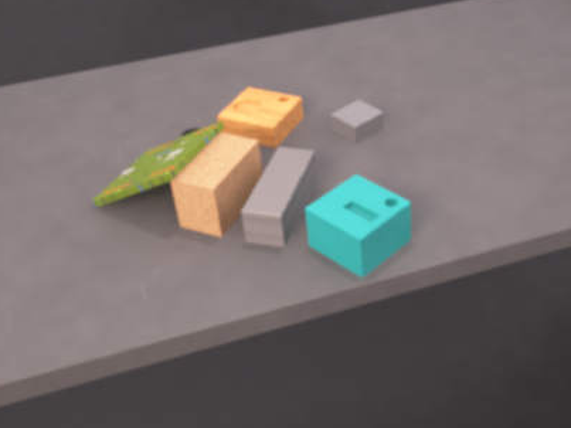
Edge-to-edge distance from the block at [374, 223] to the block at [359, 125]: 13.2 cm
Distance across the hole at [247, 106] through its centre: 3.5 cm
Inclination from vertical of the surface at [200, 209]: 0 deg
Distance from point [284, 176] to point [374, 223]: 13.4 cm
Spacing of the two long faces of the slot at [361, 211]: 1.4 cm
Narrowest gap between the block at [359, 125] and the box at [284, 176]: 8.7 cm
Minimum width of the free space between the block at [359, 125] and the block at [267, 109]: 4.9 cm
